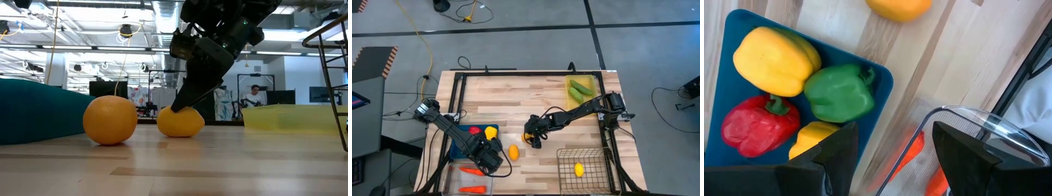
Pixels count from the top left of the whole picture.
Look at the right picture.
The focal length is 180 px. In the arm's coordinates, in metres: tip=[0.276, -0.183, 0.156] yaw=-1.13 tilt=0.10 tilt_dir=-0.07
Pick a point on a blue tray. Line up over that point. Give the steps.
Blue tray: pixel (736, 33)
Where the gripper would land: (885, 94)
Offset right in the image ≈ -0.162 m
Offset up in the image ≈ 0.069 m
Image right, in the arm's axes = (cos(yaw), sin(yaw)) = (cos(-1.13), sin(-1.13)) = (0.427, -0.904)
Image up, in the arm's axes = (-sin(yaw), cos(yaw)) = (0.904, 0.427)
Move = offset right · image right + offset up · image up = -0.162 · (0.427, -0.904) + 0.069 · (0.904, 0.427) = (-0.007, 0.176) m
New position = tip + move = (0.276, -0.183) + (-0.007, 0.176) = (0.269, -0.007) m
Length of the move = √((-0.007)² + 0.176²) = 0.176 m
Lined up already (within 0.02 m)? 0.176 ≥ 0.02, so no
